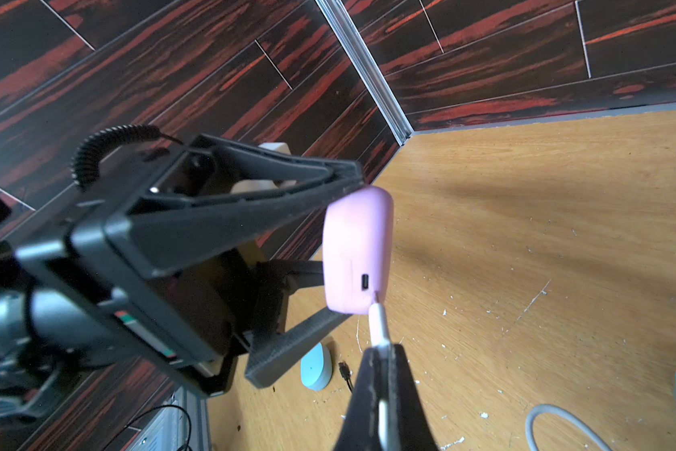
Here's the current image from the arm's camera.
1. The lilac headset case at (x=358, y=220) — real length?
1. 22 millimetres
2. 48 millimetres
2
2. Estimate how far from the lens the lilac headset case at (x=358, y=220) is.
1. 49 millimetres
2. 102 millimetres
2
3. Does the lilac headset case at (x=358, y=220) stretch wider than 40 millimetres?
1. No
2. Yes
1
